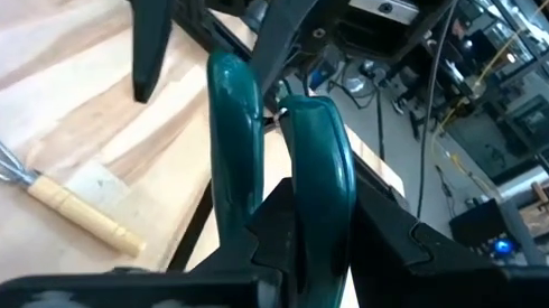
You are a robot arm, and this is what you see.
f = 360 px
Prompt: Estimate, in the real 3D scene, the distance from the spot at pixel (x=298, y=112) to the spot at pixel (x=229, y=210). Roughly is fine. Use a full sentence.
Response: The real-world distance between the spot at pixel (x=298, y=112) and the spot at pixel (x=229, y=210) is approximately 4 centimeters.

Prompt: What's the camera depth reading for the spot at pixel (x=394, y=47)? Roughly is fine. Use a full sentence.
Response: In camera coordinates, the spot at pixel (x=394, y=47) has a depth of 19 centimeters.

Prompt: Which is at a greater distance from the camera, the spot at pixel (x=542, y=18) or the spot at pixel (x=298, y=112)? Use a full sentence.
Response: Comparing the spot at pixel (x=542, y=18) with the spot at pixel (x=298, y=112), the object at greater depth is the spot at pixel (x=542, y=18).

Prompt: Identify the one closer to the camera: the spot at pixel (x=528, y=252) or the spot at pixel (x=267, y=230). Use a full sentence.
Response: Comparing the spot at pixel (x=528, y=252) with the spot at pixel (x=267, y=230), the nearer to the camera is the spot at pixel (x=267, y=230).

